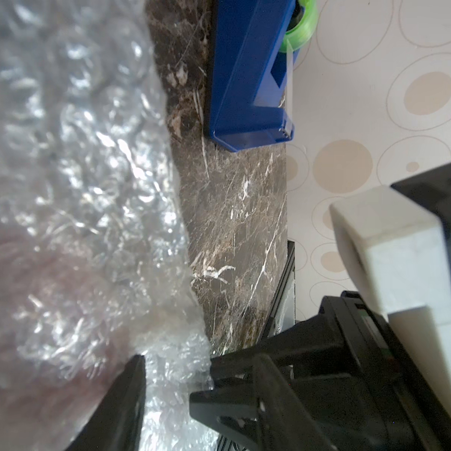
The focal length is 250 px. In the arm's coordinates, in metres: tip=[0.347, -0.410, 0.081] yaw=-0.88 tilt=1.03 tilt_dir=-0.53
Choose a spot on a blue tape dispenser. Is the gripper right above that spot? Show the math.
Blue tape dispenser: pixel (250, 77)
Going straight down, the gripper lands at: (77, 312)
Gap right in the picture ~ 0.131 m
Gap up in the picture ~ 0.138 m
Picture right, in the arm's axes = (cos(yaw), sin(yaw)) = (cos(-0.88), sin(-0.88)) = (0.637, -0.771)
Picture up, in the arm's axes = (-sin(yaw), cos(yaw)) = (0.771, 0.637)
Move = gap right * picture right + gap up * picture up = 0.131 * (0.637, -0.771) + 0.138 * (0.771, 0.637) = (0.190, -0.013) m
Goal = tip + move = (0.347, -0.410) + (0.190, -0.013) = (0.537, -0.423) m
Length of the move = sqrt(0.190**2 + (-0.013)**2) = 0.190 m
Lined up (within 0.02 m)? 0.190 >= 0.02, so no
